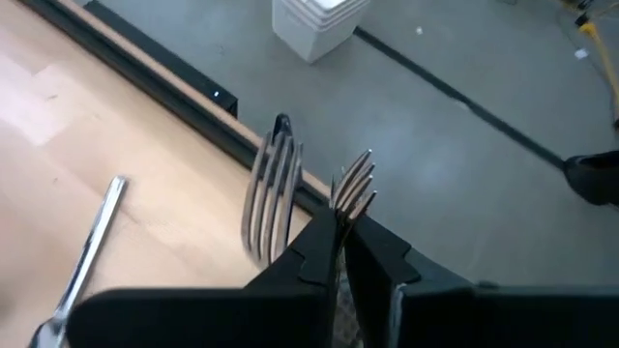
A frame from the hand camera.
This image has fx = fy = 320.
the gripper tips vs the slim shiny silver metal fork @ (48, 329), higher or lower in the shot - higher
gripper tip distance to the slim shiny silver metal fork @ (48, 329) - 25.4 centimetres
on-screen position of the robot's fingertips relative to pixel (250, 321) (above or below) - above
